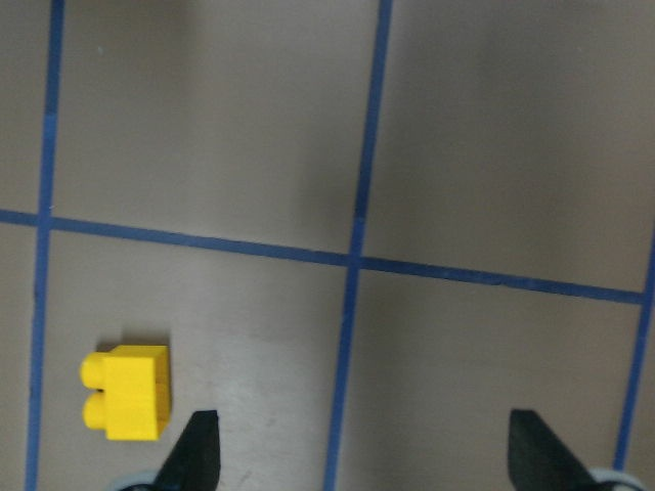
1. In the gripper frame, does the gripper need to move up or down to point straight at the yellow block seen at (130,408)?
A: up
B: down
B
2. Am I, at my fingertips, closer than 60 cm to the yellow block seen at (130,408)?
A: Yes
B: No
A
